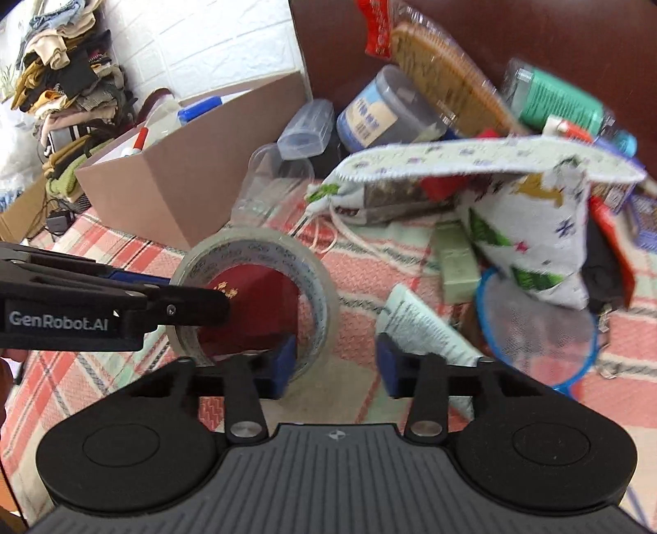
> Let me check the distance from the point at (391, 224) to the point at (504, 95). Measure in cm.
I get 16.3 cm.
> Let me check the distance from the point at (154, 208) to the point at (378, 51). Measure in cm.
I get 29.2 cm.
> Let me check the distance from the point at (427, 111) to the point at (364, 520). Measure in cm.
I get 30.9 cm.
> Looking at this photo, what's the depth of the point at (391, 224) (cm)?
I'd say 25.3 cm.
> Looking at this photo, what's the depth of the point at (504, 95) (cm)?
About 21.4 cm.
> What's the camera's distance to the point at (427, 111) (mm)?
264 mm.
